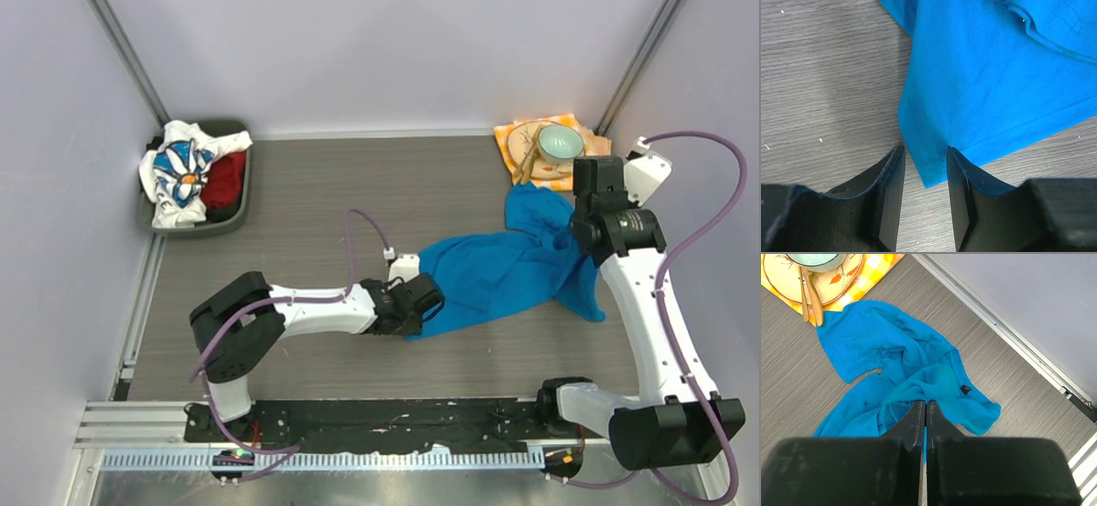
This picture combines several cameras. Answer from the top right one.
(1) Is the blue t-shirt located at column 997, row 79 more distant from the camera than 200 mm? Write 1 for yes and 0 for no.
Solution: 0
(2) Can you tell me whether point column 1070, row 118 or point column 985, row 20 is closer to the camera?
Solution: point column 985, row 20
(3) Point column 805, row 52 and point column 954, row 124: how much farther off is the second one? Give it in mm. Digits only.
Solution: 27
(4) Is it more than 58 mm from the camera to point column 980, row 58? Write 1 for yes and 0 for no.
Solution: 1
